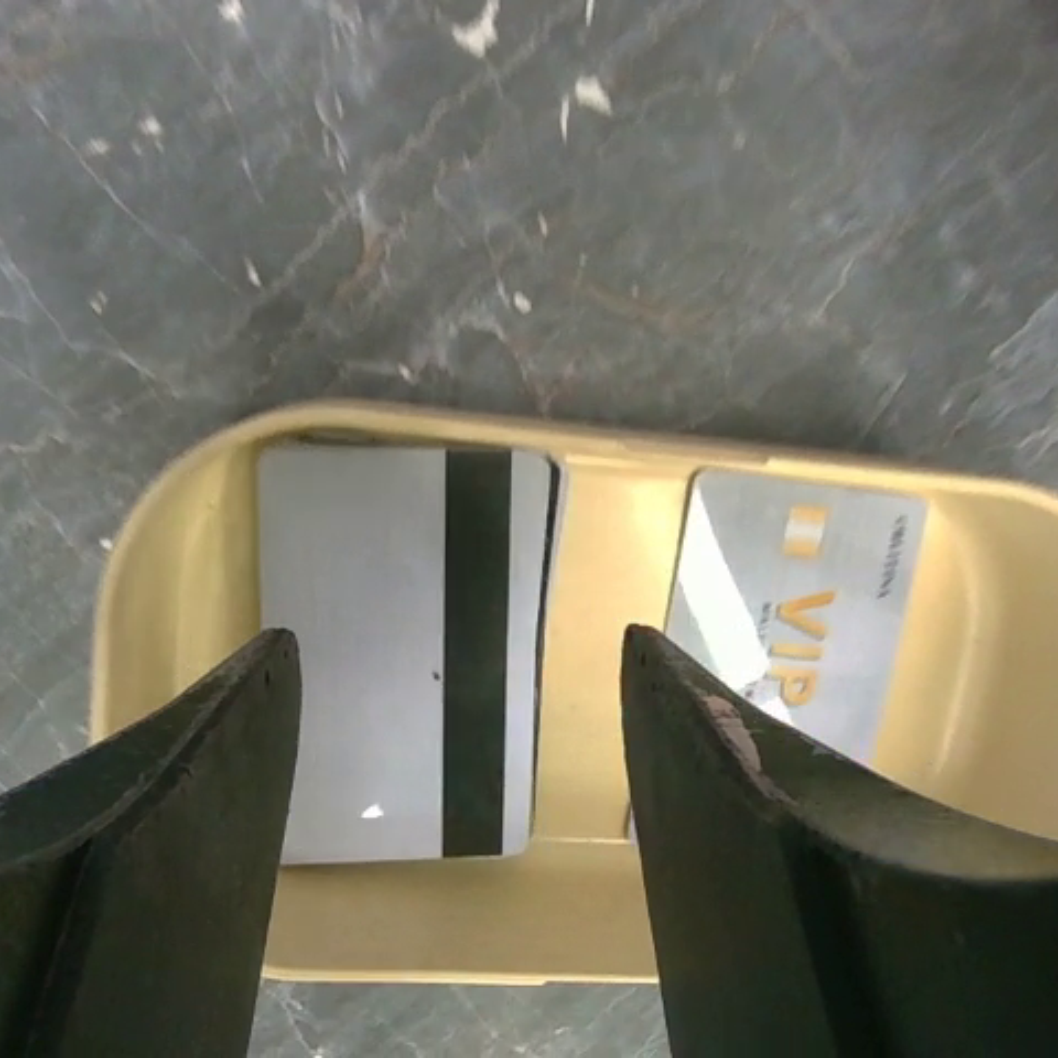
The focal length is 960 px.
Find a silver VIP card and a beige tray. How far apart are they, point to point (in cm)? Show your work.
Silver VIP card: at (801, 549), depth ≈ 20.3 cm
Beige tray: at (1015, 684), depth ≈ 20.3 cm
Gap across the image ≈ 5.5 cm
Depth gap = 20.3 - 20.3 = 0.0 cm
Straight-line distance = √(gap across the image² + depth gap²) = √(5.5² + 0.0²) = 5.5 cm
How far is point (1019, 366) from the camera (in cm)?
20.8
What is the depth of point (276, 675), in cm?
12.9
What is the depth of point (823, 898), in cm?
6.5
